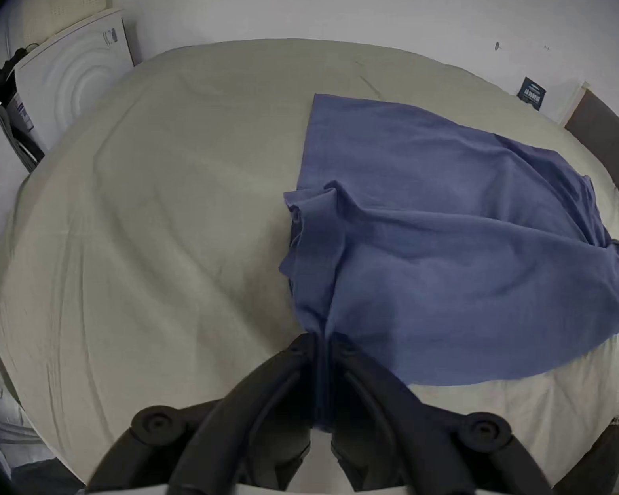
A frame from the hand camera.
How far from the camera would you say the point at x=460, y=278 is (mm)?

153 millimetres

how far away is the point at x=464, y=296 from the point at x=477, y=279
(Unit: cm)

2.3 centimetres

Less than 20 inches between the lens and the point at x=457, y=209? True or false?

true

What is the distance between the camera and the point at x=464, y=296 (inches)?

5.8 inches

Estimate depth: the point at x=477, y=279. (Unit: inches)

6.0 inches

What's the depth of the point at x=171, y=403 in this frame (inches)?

3.9 inches

